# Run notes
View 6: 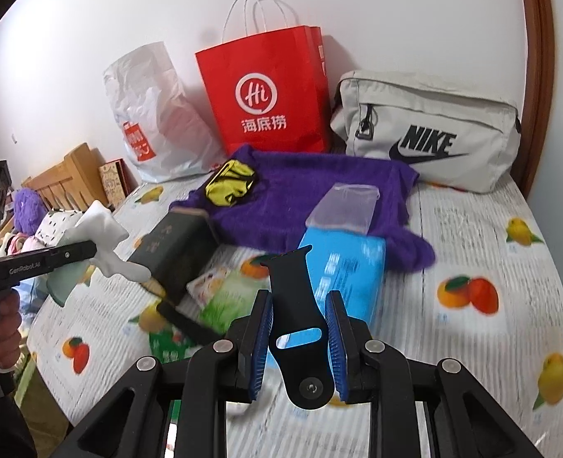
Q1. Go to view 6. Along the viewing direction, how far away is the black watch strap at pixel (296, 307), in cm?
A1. 12 centimeters, roughly.

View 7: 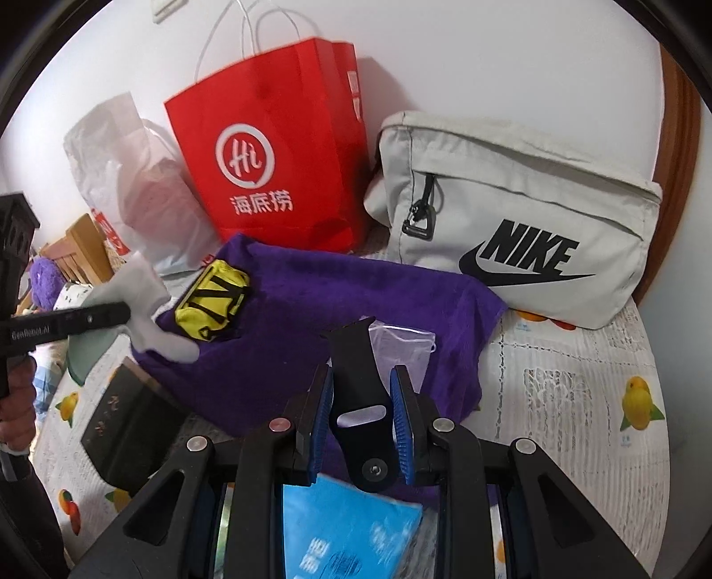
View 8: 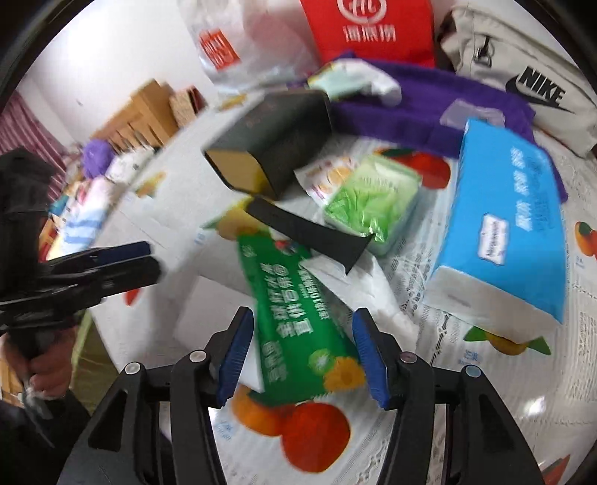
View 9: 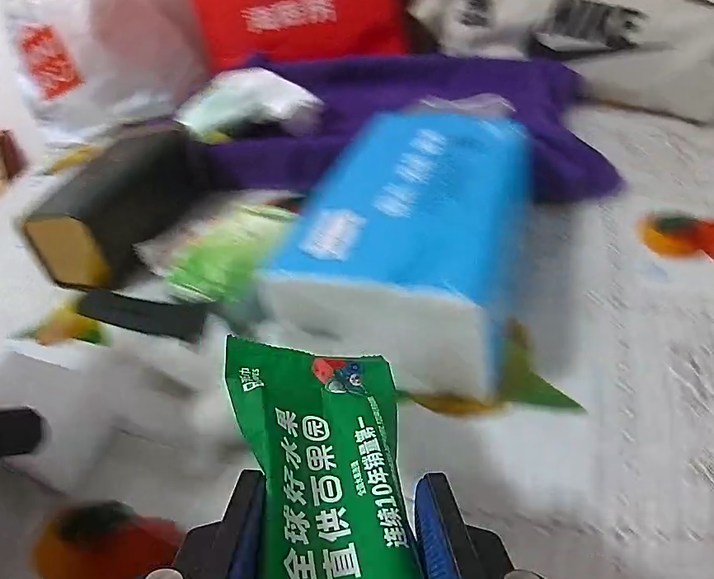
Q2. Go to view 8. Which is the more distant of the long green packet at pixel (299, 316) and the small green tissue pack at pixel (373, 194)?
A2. That's the small green tissue pack.

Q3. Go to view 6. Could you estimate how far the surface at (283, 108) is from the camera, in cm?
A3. It's roughly 45 centimeters from the lens.

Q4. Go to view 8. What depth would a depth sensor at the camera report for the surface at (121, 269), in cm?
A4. 11 centimeters, roughly.

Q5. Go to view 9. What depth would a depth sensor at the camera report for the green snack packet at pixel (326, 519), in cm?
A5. The green snack packet at pixel (326, 519) sits about 10 centimeters away.

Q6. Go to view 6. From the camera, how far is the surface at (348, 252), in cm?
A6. It's roughly 24 centimeters from the lens.

